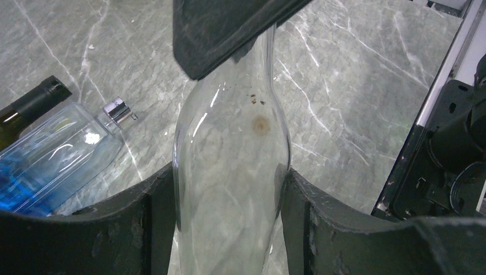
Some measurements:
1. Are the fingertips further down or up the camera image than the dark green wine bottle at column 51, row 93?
In the camera image, the fingertips appear further down.
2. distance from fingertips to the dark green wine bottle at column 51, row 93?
Close to 268mm.
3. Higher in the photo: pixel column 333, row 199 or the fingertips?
The fingertips are higher in the photo.
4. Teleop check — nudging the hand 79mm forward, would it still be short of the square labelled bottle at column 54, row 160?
No.
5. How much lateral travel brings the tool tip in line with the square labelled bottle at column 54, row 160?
Approximately 180mm left.
